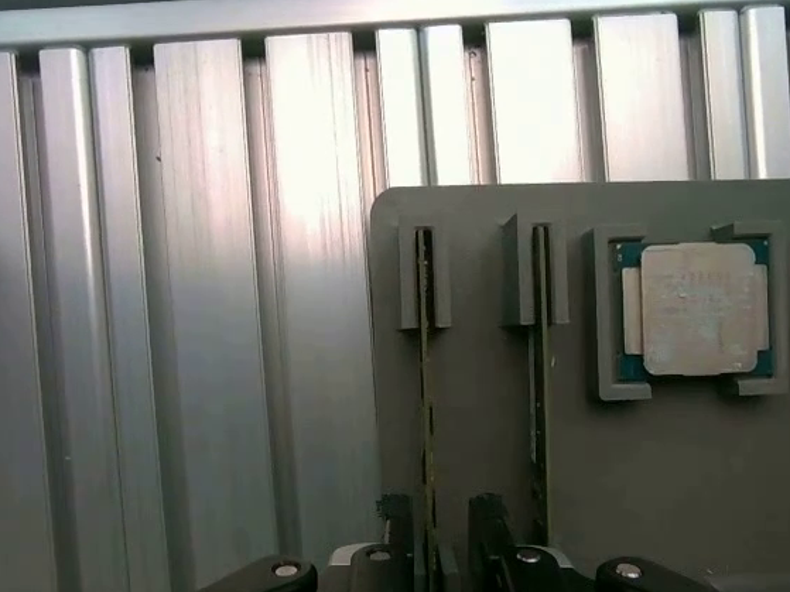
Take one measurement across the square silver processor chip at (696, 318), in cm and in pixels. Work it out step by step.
Real span ~ 4.3 cm
Edges: (696, 243), (696, 375)
Span in pixels = 375 - 243 = 132 px
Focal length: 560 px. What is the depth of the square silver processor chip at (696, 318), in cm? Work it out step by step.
Depth = focal length * real span / span in pixels = 560 * 4.3 / 132 = 18.2 cm
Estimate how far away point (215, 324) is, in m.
0.196
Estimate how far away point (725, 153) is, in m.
0.201
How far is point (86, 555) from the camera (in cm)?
19.5
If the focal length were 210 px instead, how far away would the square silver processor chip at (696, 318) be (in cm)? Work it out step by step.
Depth = focal length * real span / span in pixels = 210 * 4.3 / 132 = 6.8 cm
